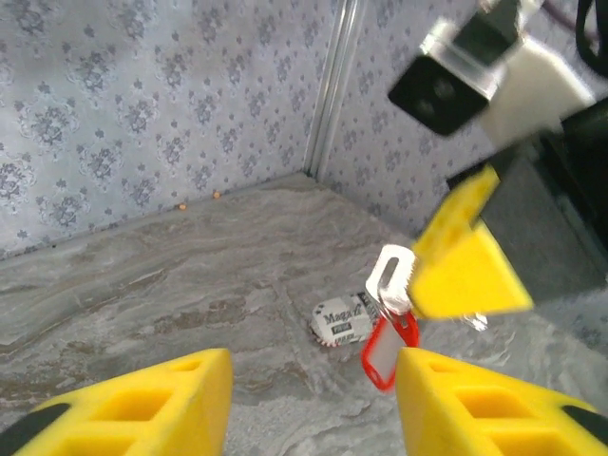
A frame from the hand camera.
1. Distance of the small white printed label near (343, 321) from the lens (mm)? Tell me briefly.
It's roughly 469 millimetres from the lens.
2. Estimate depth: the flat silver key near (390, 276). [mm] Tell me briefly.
147 millimetres from the camera.
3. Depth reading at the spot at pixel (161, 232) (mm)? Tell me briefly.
596 millimetres from the camera.
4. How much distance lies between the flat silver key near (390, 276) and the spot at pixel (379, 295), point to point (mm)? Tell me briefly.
It's about 9 millimetres.
